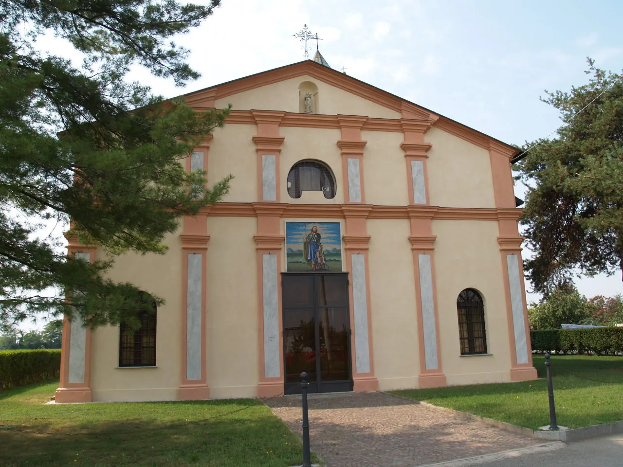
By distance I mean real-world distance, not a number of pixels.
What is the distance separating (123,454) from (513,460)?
5278mm

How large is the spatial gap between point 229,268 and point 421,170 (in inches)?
250

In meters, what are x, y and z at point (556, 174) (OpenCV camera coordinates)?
(8.11, -1.96, 17.61)

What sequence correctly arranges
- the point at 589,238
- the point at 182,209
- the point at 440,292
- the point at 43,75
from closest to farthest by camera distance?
the point at 43,75, the point at 182,209, the point at 440,292, the point at 589,238

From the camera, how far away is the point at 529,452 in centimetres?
742

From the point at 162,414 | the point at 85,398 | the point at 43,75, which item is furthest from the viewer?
the point at 85,398

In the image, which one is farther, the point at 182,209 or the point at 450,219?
the point at 450,219

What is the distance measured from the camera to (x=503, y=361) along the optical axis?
49.9 feet

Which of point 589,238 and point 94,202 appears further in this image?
point 589,238

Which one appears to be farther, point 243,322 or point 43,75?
point 243,322

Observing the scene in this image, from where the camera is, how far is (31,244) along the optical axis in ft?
24.1

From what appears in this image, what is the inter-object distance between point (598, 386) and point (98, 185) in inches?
477

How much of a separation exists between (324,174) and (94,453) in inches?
386

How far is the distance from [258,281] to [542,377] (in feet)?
29.7

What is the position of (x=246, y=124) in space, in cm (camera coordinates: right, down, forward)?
(-182, -304, 1488)

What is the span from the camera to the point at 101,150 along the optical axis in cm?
773

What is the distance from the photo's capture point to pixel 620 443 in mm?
7770

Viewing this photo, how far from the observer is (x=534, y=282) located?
20641mm

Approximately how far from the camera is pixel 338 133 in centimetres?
1542

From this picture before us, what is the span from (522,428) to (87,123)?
8449mm

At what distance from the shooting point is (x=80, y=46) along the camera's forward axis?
8727mm

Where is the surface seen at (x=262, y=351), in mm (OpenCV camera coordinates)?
(-1248, 3012, 13570)

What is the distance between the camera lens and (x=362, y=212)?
48.6 ft
